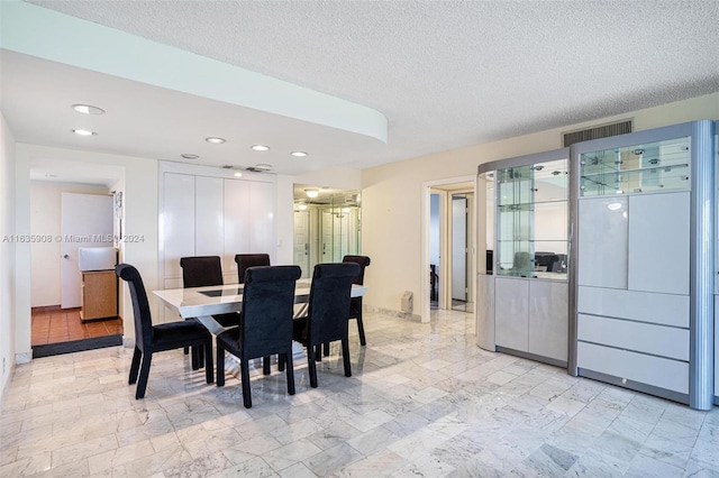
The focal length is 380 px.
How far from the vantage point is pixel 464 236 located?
7.02 meters

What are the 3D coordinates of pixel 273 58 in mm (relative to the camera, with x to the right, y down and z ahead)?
(-575, -1205, 2508)

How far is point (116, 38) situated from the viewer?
2141 millimetres

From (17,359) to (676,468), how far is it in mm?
5502

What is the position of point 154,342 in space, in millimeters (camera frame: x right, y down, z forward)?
(-1649, 836, 3018)

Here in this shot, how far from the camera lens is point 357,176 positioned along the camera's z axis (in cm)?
669

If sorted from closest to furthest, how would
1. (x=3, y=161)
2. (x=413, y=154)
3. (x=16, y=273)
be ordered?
(x=3, y=161) < (x=16, y=273) < (x=413, y=154)

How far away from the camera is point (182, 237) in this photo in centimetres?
484

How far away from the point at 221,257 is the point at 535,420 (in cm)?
418

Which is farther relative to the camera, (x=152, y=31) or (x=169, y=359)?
(x=169, y=359)

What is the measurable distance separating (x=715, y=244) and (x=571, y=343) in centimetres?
137

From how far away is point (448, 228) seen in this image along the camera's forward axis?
6.55 meters

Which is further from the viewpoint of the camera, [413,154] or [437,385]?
[413,154]

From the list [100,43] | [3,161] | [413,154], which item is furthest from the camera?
[413,154]

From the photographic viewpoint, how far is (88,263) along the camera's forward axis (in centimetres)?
570

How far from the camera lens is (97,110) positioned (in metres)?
2.75

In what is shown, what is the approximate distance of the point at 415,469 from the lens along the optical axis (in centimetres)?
207

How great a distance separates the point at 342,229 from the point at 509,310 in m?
4.23

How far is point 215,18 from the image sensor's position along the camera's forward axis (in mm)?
2031

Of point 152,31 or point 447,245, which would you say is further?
point 447,245

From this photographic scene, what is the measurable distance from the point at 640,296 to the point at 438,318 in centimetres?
319

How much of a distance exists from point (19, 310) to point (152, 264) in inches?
50.2

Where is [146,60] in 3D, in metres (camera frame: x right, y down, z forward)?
(-1.27, -1.07, 2.24)
